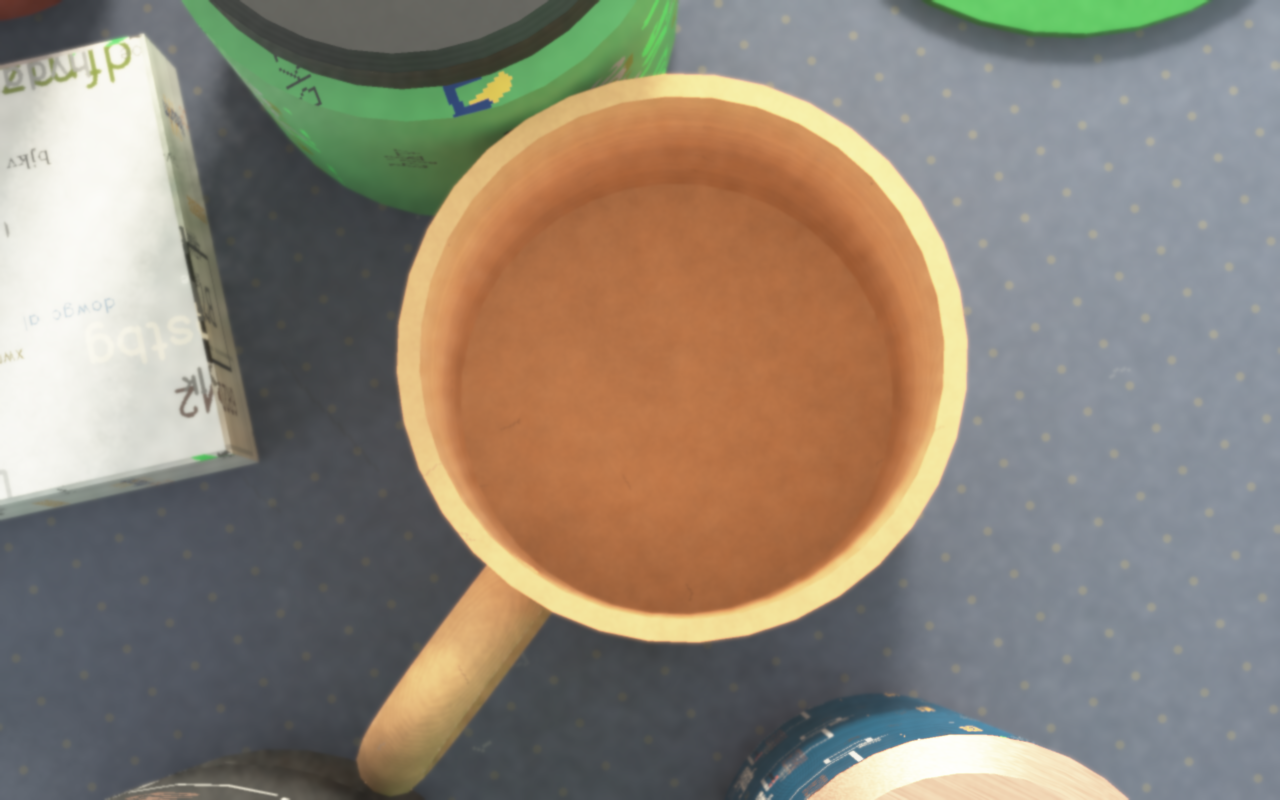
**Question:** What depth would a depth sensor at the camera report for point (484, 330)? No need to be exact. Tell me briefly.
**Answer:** The camera is 44 cm from point (484, 330).

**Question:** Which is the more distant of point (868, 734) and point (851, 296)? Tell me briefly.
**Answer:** Point (851, 296) is deeper.

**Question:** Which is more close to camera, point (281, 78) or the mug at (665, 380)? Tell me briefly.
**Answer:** Point (281, 78) is nearer the lens.

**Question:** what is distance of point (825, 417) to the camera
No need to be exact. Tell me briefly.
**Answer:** Around 44 cm.

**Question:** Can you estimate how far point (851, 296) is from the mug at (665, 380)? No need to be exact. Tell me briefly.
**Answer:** Around 3 cm.

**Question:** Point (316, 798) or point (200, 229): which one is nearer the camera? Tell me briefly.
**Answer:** Looks like point (316, 798).

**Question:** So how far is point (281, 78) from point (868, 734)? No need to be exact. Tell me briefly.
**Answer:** Straight line: 11 cm.

